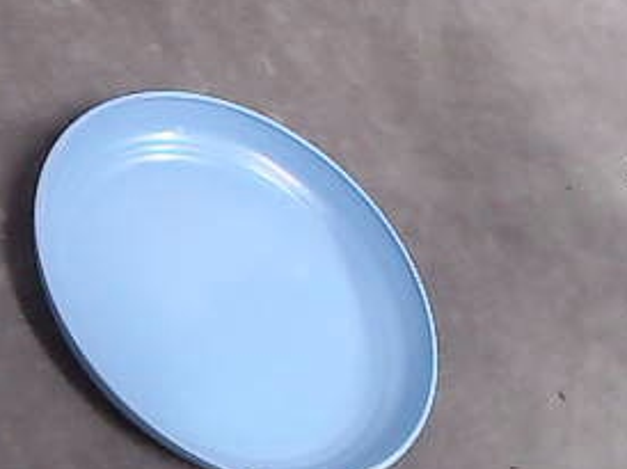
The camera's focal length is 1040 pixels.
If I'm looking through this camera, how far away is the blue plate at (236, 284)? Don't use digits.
Four hundred sixty-five millimetres.

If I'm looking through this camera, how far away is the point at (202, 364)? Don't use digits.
Four hundred twenty-six millimetres.

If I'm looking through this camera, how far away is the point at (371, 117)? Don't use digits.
Six hundred eighteen millimetres.

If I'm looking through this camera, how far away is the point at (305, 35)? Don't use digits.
Six hundred twenty-six millimetres.

